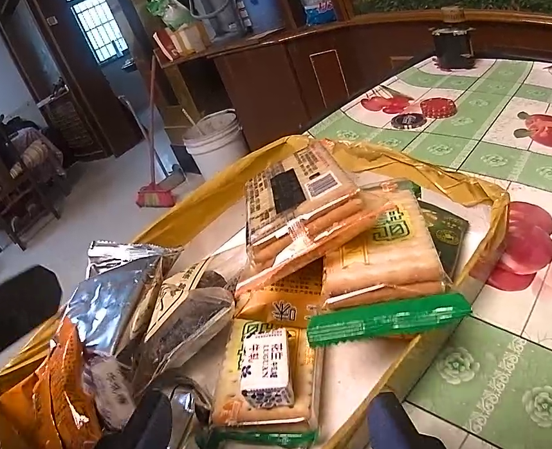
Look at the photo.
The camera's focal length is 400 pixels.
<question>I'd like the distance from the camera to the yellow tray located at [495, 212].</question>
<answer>19.1 centimeters, roughly.</answer>
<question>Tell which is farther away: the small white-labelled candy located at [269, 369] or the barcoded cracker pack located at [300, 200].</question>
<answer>The barcoded cracker pack is farther.</answer>
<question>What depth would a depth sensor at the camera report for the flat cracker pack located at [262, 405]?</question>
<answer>The camera is 15.0 centimeters from the flat cracker pack located at [262, 405].</answer>
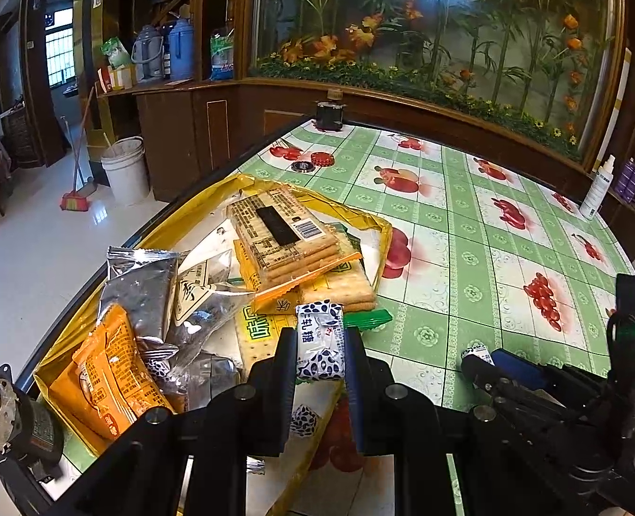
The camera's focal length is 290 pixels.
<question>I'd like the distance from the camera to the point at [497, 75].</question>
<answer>94.1 centimeters, roughly.</answer>
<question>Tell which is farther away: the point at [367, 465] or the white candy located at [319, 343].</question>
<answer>The point at [367, 465] is farther.</answer>
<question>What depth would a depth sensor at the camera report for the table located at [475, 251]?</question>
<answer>The camera is 32.3 centimeters from the table located at [475, 251].</answer>
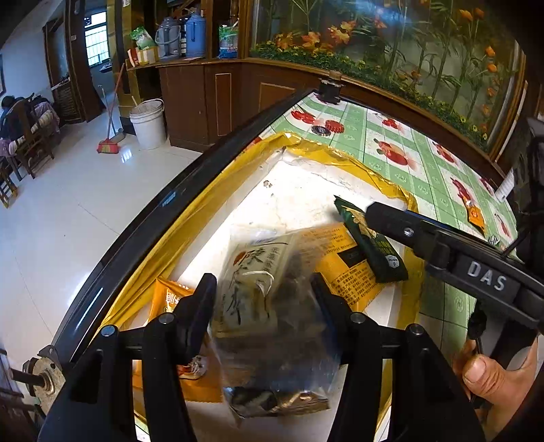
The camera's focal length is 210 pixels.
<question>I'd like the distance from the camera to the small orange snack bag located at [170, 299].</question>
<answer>12.2 centimeters, roughly.</answer>
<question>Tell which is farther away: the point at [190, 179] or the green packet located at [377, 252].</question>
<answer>The point at [190, 179] is farther.</answer>
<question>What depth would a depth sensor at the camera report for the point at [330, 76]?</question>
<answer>The camera is 43.0 centimeters from the point at [330, 76].</answer>
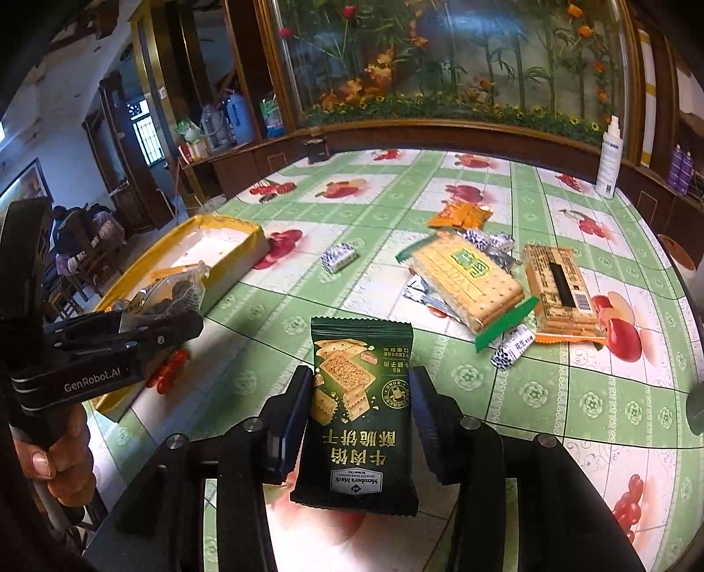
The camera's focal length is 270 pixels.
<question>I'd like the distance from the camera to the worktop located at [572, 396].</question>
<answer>14.1 centimeters, roughly.</answer>
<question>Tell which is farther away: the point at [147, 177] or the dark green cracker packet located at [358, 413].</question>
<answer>The point at [147, 177] is farther.</answer>
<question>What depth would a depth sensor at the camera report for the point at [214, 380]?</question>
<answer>The camera is 20.2 centimeters from the point at [214, 380].</answer>
